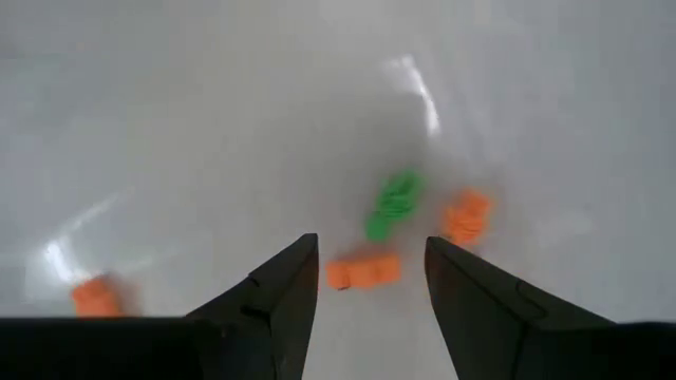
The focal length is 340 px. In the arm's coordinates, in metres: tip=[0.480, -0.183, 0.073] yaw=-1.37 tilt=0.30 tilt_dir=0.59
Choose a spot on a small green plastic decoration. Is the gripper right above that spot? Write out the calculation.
Small green plastic decoration: at (399, 194)
Going straight down, the gripper lands at: (375, 219)
Gap right in the picture ≈ 0.012 m
Gap up in the picture ≈ 0.012 m
Picture right, in the arm's axes = (cos(yaw), sin(yaw)) = (cos(-1.37), sin(-1.37)) = (0.199, -0.980)
Picture up, in the arm's axes = (-sin(yaw), cos(yaw)) = (0.980, 0.199)
Move = gap right · picture right + gap up · picture up = 0.012 · (0.199, -0.980) + 0.012 · (0.980, 0.199) = (0.014, -0.009) m
New position = tip + move = (0.480, -0.183) + (0.014, -0.009) = (0.494, -0.192) m
Distance to move = √(0.014² + (-0.009)²) = 0.017 m
Lined up (within 0.02 m)? 0.017 < 0.02, so yes
